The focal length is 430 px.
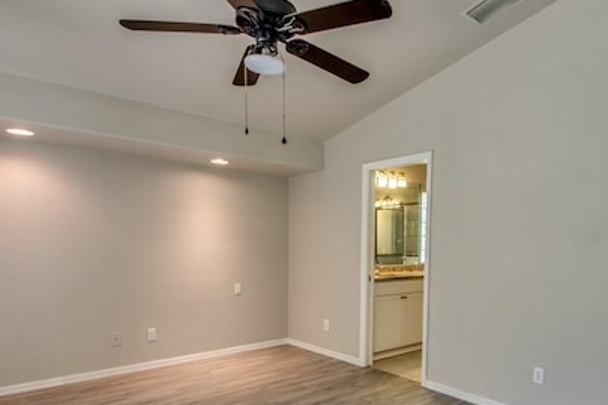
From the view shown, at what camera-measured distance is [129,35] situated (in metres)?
3.13

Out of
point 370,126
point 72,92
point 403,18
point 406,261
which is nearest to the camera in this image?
point 403,18

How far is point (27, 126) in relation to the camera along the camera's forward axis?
12.0ft

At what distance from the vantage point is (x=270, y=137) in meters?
4.72

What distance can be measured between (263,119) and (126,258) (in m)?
1.90

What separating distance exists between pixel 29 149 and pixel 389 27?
3164mm

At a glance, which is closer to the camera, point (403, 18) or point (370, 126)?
point (403, 18)

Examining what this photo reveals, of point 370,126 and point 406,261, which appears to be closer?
point 370,126

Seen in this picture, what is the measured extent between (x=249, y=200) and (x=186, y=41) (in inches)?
92.7

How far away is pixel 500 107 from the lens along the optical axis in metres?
3.29

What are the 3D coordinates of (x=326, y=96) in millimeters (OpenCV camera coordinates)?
(233, -936, 4051)

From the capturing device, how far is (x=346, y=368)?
4.37m

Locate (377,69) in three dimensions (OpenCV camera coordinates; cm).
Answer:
(63, -108, 365)

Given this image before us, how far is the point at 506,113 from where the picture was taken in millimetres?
3250

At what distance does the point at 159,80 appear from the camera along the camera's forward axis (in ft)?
12.1

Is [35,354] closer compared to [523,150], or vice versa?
[523,150]

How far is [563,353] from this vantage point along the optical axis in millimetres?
2736

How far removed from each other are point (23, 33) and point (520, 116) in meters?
3.35

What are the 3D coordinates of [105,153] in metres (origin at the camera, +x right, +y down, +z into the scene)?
(-1.80, -0.42, 4.49)

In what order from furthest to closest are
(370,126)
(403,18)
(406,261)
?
(406,261), (370,126), (403,18)

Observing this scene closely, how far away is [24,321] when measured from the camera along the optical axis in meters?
4.03

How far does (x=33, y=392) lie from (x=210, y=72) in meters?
3.08

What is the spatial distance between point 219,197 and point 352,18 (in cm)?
336
